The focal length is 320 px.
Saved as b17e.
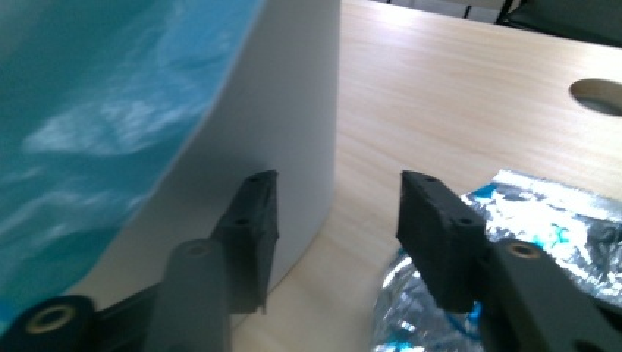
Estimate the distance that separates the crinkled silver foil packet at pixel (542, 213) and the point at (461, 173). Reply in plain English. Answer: I'd say 52 millimetres.
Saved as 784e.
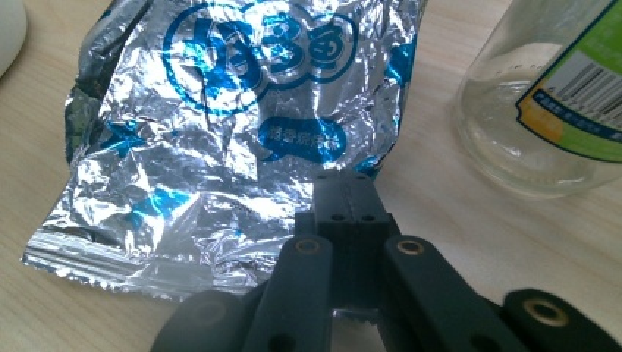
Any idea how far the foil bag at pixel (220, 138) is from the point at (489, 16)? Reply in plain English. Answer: I'd say 154 millimetres.
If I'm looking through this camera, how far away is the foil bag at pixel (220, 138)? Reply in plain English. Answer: Approximately 91 millimetres.
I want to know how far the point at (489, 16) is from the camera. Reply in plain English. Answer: The point at (489, 16) sits about 162 millimetres away.
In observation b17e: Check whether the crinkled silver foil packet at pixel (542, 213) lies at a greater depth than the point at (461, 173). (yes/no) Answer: No.
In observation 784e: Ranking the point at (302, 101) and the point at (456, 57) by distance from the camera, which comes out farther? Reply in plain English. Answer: The more distant is the point at (456, 57).
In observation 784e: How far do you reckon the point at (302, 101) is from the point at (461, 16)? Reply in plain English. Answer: It's about 110 millimetres.
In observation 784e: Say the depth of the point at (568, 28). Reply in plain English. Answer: The camera is 73 millimetres from the point at (568, 28).
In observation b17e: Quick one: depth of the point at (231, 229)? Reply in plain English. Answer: I'd estimate 72 millimetres.
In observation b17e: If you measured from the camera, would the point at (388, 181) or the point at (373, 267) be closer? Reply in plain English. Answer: The point at (373, 267) is nearer.
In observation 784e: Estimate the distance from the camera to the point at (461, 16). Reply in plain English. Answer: Looks like 162 millimetres.
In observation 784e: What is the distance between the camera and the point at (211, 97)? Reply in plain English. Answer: The point at (211, 97) sits about 94 millimetres away.
